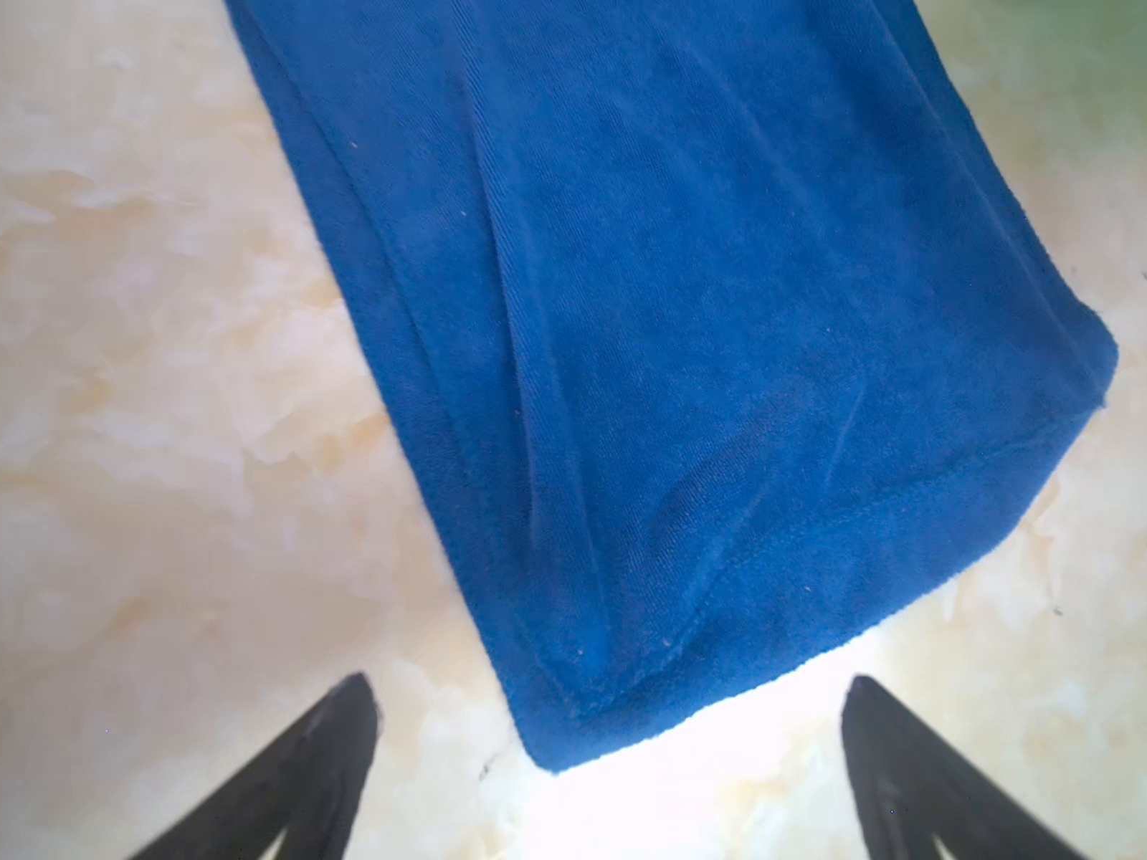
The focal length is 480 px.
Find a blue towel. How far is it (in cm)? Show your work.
Pixel: (738, 353)
Edges: (381, 391), (984, 146)
Size in the image = √((984 − 381)² + (391 − 146)²) = 651 px
Real size ≈ 28.3 cm
Depth = focal length × real size ÷ size in the image = 480 × 28.3 ÷ 651 = 20.9 cm
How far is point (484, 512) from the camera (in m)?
0.177
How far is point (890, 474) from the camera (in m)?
0.194
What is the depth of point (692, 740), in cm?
17.9
